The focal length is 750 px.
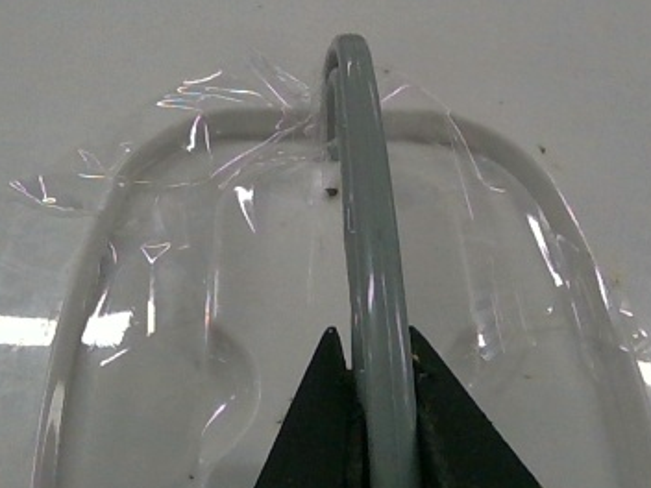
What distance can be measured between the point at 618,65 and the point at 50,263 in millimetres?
135

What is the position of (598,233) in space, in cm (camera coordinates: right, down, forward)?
(5.4, -0.2, 14.9)

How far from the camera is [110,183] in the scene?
15.0 centimetres

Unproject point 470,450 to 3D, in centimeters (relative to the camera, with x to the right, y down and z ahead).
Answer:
(1.5, 2.1, 7.7)

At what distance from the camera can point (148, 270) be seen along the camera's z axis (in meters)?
0.141

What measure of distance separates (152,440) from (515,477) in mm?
69

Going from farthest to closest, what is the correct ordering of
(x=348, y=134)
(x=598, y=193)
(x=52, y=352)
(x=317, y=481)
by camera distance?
(x=598, y=193) > (x=52, y=352) > (x=348, y=134) > (x=317, y=481)

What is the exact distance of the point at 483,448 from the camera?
7.7 cm

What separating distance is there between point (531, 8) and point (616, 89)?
0.107ft

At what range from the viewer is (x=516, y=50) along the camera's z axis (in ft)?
0.582

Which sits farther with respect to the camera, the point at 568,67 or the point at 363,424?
the point at 568,67

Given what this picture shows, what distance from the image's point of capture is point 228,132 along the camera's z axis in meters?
0.160

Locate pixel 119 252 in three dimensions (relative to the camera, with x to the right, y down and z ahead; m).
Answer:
(-0.039, 0.001, 0.142)

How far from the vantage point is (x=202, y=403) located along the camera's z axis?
128 millimetres

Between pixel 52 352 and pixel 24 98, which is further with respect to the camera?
pixel 24 98

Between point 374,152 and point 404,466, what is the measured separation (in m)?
0.043

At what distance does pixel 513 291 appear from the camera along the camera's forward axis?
14.1cm

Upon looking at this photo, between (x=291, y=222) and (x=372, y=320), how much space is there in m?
0.059

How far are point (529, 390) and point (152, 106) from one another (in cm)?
9.7

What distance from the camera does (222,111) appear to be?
162mm

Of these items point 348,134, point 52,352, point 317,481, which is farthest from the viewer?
point 52,352

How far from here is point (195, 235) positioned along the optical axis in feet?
0.477

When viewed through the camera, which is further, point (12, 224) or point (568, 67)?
point (568, 67)
